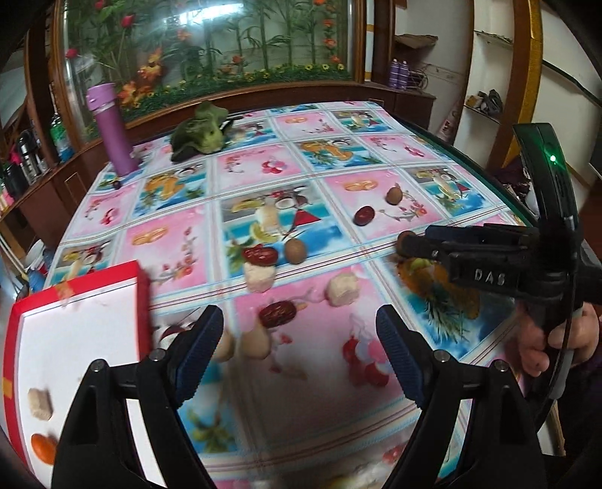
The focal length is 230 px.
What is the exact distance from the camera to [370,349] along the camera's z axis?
160 mm

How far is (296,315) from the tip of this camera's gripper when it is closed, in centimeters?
5.6

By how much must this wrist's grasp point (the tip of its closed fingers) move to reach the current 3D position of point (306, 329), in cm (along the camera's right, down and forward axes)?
(0.6, 2.9, 4.4)

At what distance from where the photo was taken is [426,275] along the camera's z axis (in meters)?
0.20

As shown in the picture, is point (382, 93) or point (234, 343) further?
point (382, 93)

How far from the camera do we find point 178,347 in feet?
0.25

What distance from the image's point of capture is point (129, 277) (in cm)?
19.3

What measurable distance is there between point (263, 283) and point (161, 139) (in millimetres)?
560

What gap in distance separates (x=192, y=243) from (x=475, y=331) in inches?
12.02

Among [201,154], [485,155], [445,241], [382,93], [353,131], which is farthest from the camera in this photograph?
[382,93]

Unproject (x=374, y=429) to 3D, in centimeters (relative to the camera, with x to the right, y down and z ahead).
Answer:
(5.2, 12.4, 11.6)

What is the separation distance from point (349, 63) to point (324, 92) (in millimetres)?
317

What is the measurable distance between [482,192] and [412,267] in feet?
0.90

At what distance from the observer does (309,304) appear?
189 millimetres

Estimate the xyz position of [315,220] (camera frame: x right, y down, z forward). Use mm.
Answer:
(19, -32, 260)

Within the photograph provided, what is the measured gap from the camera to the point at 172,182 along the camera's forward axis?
33.4 cm

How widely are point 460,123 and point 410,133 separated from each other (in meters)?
0.96

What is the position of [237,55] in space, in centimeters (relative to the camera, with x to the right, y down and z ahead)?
(-34.0, -106.7, 91.6)

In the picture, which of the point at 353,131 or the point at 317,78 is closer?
the point at 353,131

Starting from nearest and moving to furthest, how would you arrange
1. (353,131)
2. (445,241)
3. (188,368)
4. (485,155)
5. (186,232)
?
(188,368), (445,241), (186,232), (353,131), (485,155)

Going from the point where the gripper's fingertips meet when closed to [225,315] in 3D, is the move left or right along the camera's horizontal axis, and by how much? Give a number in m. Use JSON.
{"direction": "left", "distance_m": 0.061}

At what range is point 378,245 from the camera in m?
0.23

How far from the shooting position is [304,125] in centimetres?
47.5

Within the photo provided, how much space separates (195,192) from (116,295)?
18.4 cm

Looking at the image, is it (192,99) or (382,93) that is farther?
(382,93)

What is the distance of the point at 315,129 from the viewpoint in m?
0.47

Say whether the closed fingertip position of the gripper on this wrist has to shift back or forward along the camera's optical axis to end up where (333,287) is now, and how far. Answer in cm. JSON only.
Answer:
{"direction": "forward", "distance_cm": 4.6}
